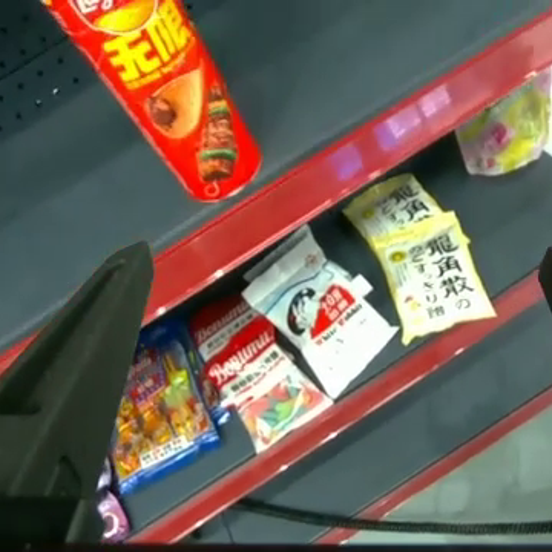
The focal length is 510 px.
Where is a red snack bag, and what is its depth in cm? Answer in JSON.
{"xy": [137, 39], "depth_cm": 28.0}
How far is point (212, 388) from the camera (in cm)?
77.7
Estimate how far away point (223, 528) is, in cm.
107.6
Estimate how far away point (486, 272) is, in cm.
75.1
